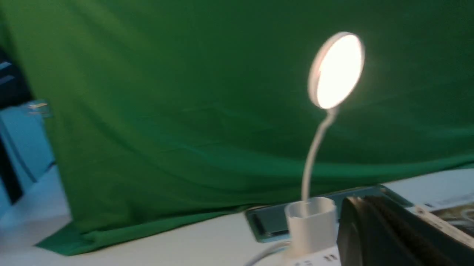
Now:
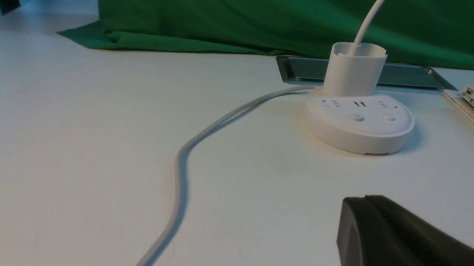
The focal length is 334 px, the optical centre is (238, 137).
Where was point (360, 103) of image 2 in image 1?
[330, 256]
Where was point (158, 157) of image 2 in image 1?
out of view
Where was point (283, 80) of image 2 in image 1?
[257, 240]
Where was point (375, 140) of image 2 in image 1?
out of view
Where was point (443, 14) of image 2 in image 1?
[373, 141]
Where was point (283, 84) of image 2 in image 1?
[258, 244]
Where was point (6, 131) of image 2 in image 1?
out of view
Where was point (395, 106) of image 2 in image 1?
hidden
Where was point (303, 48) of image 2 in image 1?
[265, 198]
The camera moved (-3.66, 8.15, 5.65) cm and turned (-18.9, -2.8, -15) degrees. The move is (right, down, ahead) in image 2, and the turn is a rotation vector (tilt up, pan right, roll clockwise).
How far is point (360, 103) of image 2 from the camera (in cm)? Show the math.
Match in image 1: (330, 256)
Lens distortion: small
Corrected for the turn = (330, 256) rotated by (18.9, 2.8, 15) degrees = (322, 163)
Shift in y = 163 - 103 = 60 px
Pixels from centre = 163 - 137 = 26 px
Depth = (focal length × move down - pixels from centre × move ahead) / shift = (334 × 8.15 - 26 × 5.65) / 60 = (2722.1 - 146.9) / 60 = 2575.2 / 60 = 42.9 cm
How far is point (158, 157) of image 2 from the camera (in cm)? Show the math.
Match in image 1: out of view, so can't triangulate
Estimated depth ≈ 36.5 cm
